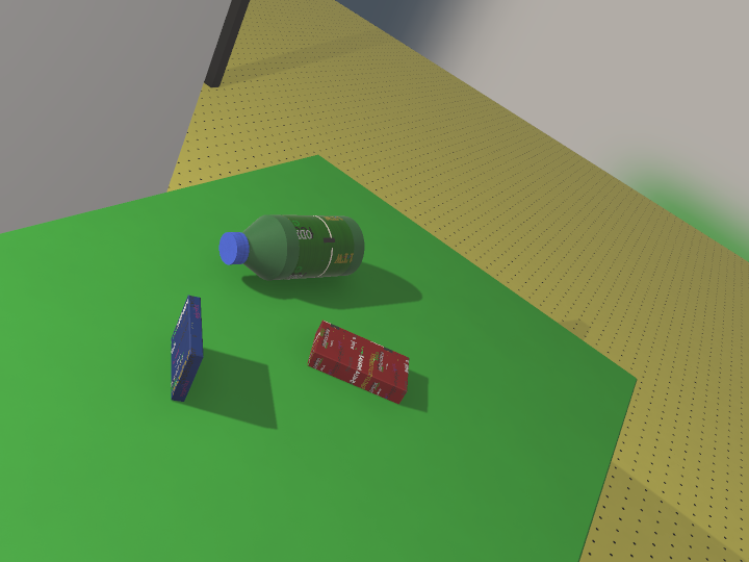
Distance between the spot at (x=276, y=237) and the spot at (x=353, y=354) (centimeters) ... 13.1
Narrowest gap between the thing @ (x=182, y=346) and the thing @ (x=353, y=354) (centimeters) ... 10.9
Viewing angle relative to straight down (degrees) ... 61
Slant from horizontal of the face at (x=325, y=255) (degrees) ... 68
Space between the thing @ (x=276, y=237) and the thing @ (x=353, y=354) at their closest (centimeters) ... 6.0
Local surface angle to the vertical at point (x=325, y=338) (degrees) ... 89
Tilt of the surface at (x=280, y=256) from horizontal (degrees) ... 73
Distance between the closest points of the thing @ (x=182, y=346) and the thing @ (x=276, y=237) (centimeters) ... 9.7
